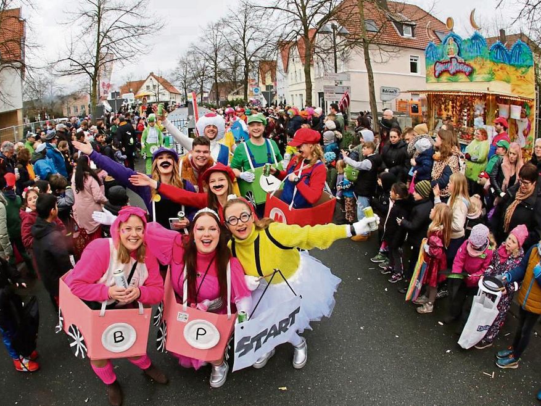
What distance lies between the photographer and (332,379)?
4040 millimetres

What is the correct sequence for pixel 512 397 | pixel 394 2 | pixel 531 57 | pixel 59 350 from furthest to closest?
pixel 394 2, pixel 531 57, pixel 59 350, pixel 512 397

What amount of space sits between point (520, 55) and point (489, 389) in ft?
35.5

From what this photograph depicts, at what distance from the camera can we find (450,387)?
12.8ft

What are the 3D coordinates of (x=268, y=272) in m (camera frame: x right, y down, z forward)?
(-0.02, 0.56, 3.67)

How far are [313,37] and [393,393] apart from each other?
20652 mm

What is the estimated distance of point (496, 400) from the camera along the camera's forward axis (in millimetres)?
3730

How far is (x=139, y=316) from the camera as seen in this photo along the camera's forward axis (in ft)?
11.1

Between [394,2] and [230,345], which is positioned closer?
[230,345]

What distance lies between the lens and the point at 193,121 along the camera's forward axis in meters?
14.4

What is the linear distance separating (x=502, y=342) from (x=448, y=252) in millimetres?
1005

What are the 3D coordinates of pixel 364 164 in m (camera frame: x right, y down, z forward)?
(1.42, -0.59, 6.98)

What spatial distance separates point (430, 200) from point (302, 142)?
5.72 ft

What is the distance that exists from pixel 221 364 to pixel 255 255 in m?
1.09

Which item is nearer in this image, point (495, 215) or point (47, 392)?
point (47, 392)

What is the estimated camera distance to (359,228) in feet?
10.4

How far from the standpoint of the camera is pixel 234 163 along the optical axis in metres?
5.77

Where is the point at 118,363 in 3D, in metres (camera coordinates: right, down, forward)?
(-1.45, 1.53, 4.27)

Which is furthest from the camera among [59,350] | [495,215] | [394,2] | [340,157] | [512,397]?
[394,2]

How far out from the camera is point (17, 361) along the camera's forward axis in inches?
165

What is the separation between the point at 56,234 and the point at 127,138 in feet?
36.3

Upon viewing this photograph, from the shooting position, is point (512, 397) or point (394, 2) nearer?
point (512, 397)

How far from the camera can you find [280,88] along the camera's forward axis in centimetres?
5987
